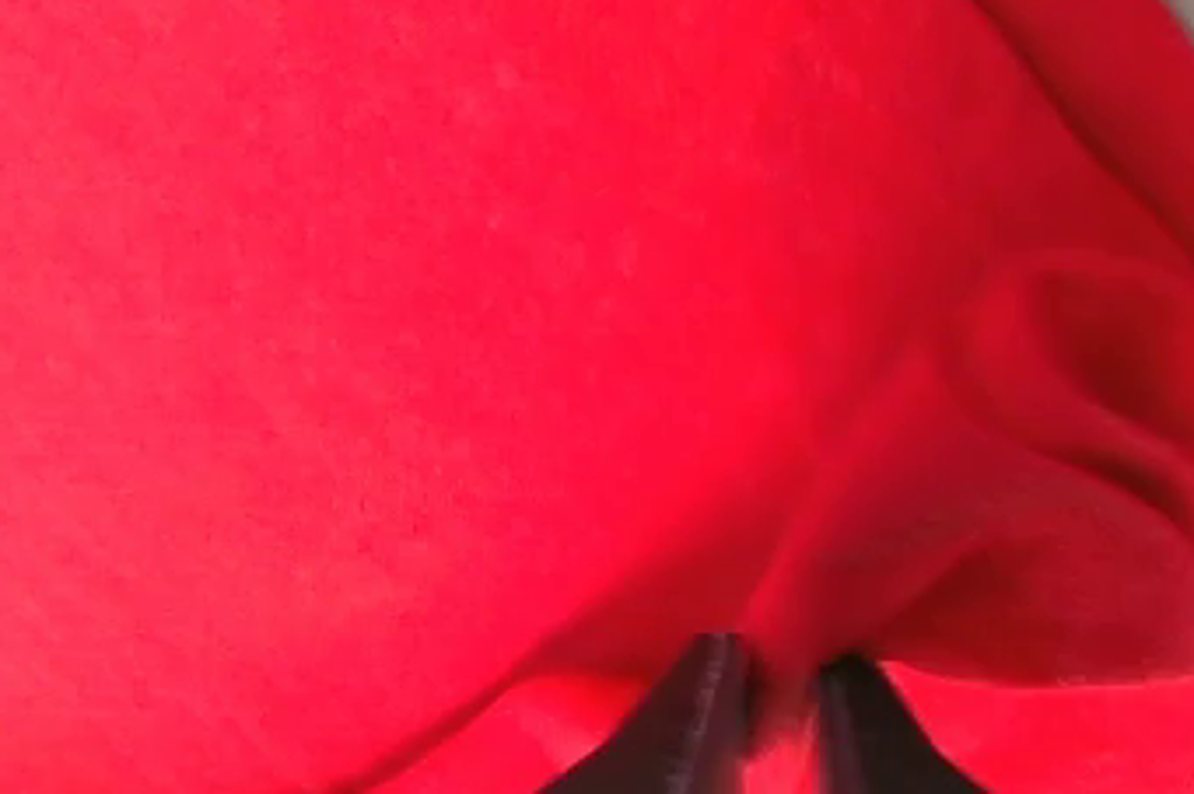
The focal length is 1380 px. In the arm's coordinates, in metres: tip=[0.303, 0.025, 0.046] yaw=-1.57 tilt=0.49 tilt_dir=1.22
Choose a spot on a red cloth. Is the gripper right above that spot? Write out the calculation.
Red cloth: pixel (390, 194)
Going straight down, the gripper lands at: (793, 625)
Error right in the picture ≈ -0.074 m
Error up in the picture ≈ 0.023 m
Picture right, in the arm's axes = (cos(yaw), sin(yaw)) = (cos(-1.57), sin(-1.57)) = (0.001, -1.000)
Picture up, in the arm's axes = (-sin(yaw), cos(yaw)) = (1.000, 0.001)
Move = error right × picture right + error up × picture up = -0.074 × (0.001, -1.000) + 0.023 × (1.000, 0.001) = (0.023, 0.074) m
Goal = tip + move = (0.303, 0.025) + (0.023, 0.074) = (0.326, 0.099) m
Distance to move = √(0.023² + 0.074²) = 0.077 m
Lined up (within 0.02 m)? 0.077 ≥ 0.02, so no
